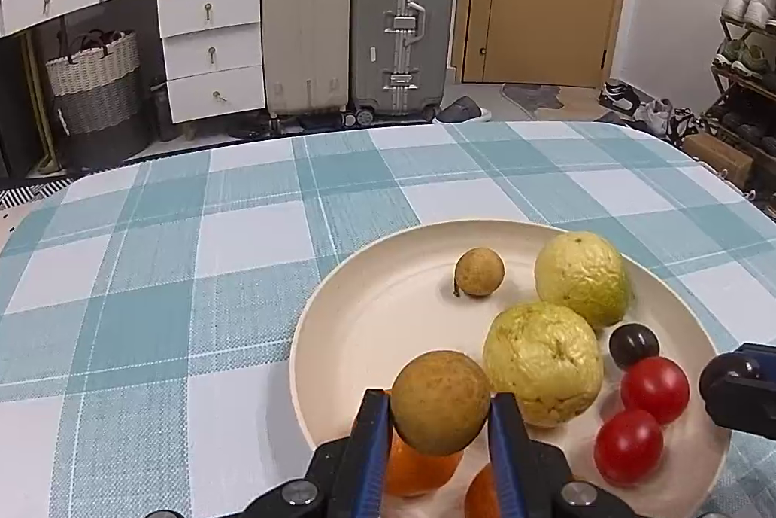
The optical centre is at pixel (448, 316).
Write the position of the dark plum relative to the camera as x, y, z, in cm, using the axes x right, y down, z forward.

(10.2, 3.1, 22.7)

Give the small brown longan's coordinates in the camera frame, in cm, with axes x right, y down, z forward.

(2.3, -0.9, 26.4)

